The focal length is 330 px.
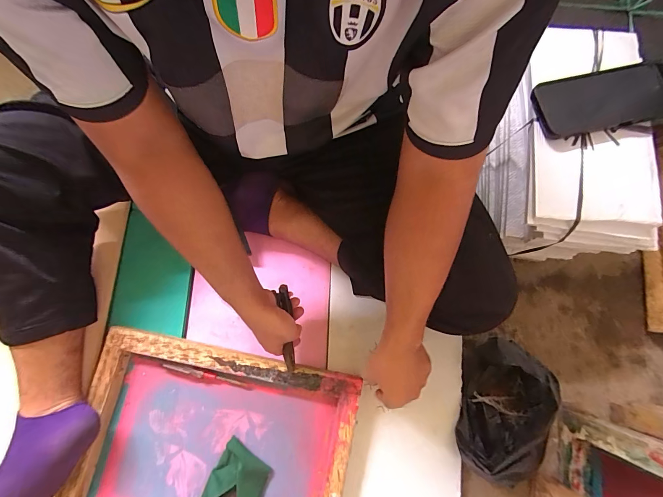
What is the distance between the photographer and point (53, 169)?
486mm

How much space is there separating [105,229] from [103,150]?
328mm

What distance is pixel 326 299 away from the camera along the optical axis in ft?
2.024

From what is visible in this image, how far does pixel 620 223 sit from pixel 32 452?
0.884 metres

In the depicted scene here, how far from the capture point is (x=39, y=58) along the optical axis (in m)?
0.260

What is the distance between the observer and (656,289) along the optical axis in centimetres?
56.9

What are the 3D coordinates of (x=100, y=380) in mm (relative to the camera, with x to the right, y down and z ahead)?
(-406, 232, 572)

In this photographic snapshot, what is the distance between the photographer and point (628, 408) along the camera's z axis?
1.773 ft

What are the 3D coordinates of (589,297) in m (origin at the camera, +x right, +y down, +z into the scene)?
(0.474, 0.090, 0.598)

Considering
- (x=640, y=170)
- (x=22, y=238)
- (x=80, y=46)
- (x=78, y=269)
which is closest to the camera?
(x=80, y=46)

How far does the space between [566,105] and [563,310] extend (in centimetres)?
41.5

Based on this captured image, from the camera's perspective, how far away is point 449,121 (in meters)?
0.302

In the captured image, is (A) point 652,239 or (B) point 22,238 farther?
(B) point 22,238

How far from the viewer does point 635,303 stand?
58.1 cm

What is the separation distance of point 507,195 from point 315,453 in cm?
53.8

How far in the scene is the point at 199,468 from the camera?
564 mm

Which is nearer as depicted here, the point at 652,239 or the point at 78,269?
the point at 652,239

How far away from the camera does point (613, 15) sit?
50.9cm

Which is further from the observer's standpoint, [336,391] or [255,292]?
[336,391]

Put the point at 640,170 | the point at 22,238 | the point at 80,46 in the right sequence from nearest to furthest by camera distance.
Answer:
the point at 80,46 < the point at 640,170 < the point at 22,238

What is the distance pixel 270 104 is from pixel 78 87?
7.35 inches

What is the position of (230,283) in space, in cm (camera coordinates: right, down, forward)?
(-13.4, 4.6, 43.3)

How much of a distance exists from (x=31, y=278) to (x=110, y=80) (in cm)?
39.0
